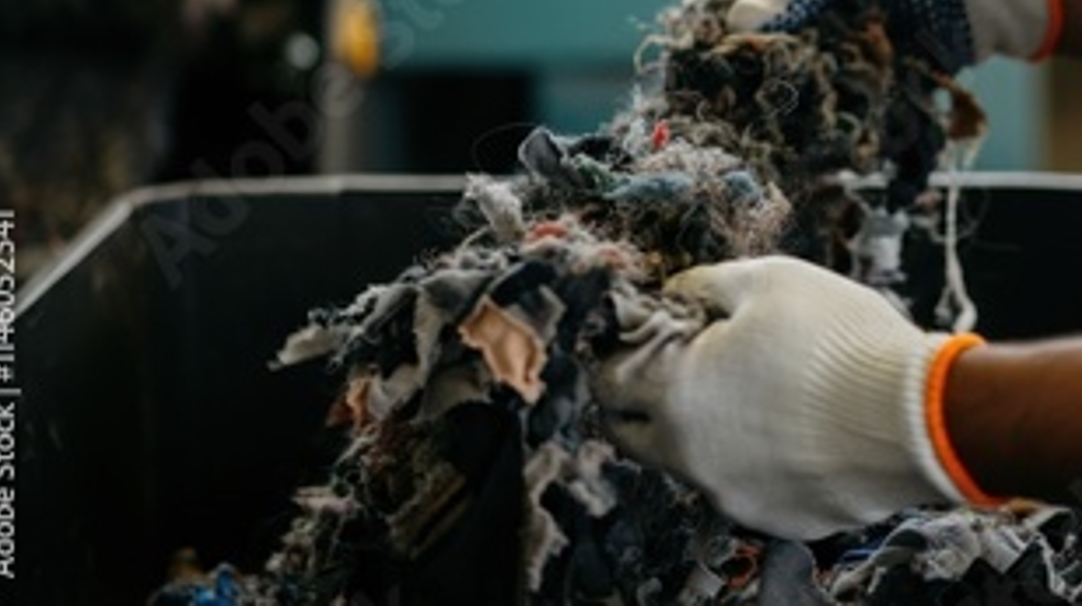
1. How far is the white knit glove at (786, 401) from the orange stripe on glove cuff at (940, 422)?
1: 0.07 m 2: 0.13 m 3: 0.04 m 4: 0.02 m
1
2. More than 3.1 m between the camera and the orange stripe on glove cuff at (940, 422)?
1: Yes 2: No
2
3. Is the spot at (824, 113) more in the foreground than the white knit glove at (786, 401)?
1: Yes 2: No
2
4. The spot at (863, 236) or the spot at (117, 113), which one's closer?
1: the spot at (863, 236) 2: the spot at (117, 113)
1
